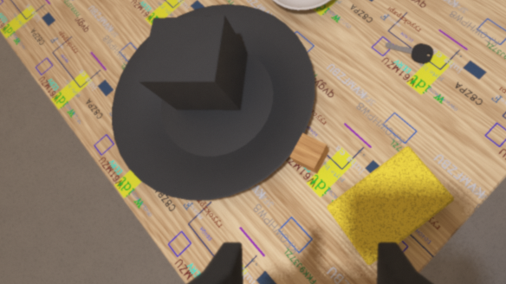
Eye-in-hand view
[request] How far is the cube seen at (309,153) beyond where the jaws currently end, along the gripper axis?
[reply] Approximately 23.9 cm
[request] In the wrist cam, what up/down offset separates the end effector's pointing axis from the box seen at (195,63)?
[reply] Up by 7.5 cm
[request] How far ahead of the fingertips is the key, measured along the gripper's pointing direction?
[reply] Approximately 30.2 cm
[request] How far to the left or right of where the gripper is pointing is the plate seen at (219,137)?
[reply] Left by 10.3 cm
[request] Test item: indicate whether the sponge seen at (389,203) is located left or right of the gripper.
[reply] Right
